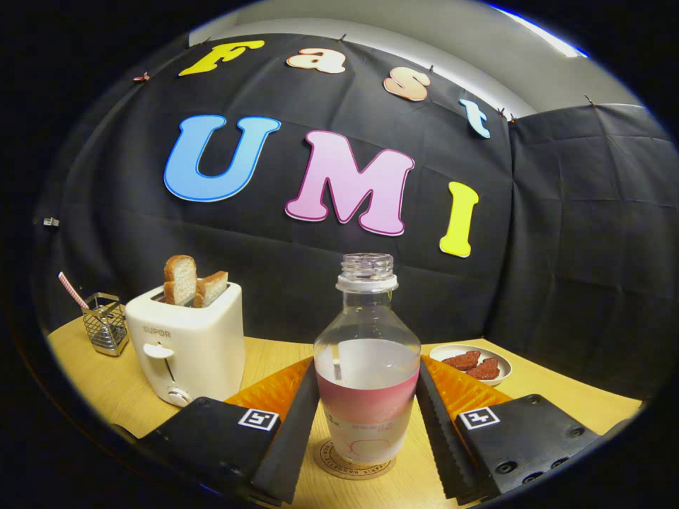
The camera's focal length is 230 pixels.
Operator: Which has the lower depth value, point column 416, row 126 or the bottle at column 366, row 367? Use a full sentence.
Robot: Comparing point column 416, row 126 and the bottle at column 366, row 367, the smaller distance from the camera belongs to the bottle at column 366, row 367.
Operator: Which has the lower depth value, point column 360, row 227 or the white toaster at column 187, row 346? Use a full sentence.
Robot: Comparing point column 360, row 227 and the white toaster at column 187, row 346, the smaller distance from the camera belongs to the white toaster at column 187, row 346.
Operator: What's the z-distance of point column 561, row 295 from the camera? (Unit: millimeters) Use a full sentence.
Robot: The z-distance from the camera to point column 561, row 295 is 596 millimeters.
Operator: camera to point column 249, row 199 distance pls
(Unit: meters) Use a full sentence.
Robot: Point column 249, row 199 lies at roughly 0.524 meters from the camera.
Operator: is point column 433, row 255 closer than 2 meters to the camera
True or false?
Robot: true
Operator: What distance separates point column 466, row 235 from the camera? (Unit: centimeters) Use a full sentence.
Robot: From the viewpoint of this photo, point column 466, row 235 is 75.2 centimeters away.
